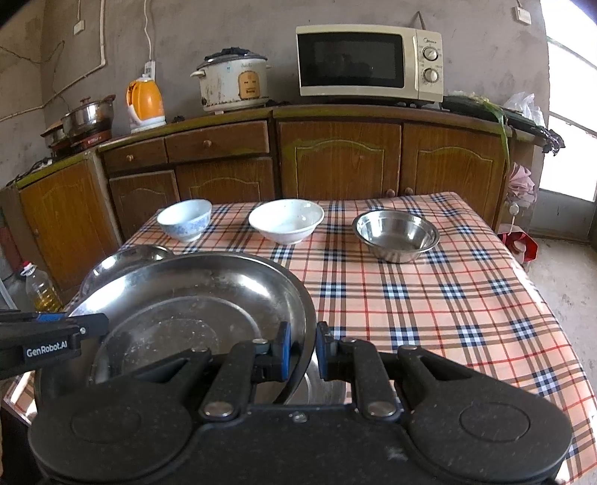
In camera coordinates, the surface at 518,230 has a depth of 98.2 centimeters.
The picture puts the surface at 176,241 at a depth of 61.2 centimeters.
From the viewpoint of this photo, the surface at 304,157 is 82.7 centimeters away.
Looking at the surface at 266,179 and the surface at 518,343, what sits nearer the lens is the surface at 518,343.
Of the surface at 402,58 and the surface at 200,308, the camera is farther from the surface at 402,58.
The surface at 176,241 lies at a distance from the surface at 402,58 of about 84.8 centimeters.
